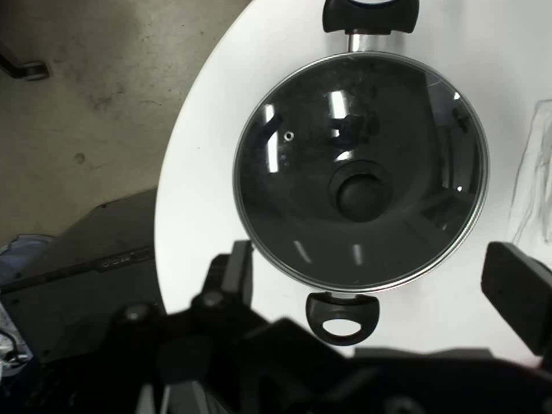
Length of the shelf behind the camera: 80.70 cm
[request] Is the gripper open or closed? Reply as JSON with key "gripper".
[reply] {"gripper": "open"}
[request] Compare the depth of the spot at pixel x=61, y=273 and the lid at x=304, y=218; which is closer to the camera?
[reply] lid at x=304, y=218
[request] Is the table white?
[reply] Yes, the table is white.
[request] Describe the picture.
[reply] A robot gripper is near a dark pot with a glass lid and two black handles, sitting on a round white table.
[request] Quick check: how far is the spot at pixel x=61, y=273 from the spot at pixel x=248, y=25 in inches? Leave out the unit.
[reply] 28.6
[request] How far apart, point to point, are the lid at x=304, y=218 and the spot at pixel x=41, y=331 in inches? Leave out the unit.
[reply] 33.2
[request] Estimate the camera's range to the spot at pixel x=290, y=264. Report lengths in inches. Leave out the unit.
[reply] 18.2
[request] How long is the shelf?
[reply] The shelf is 80.70 cm long.
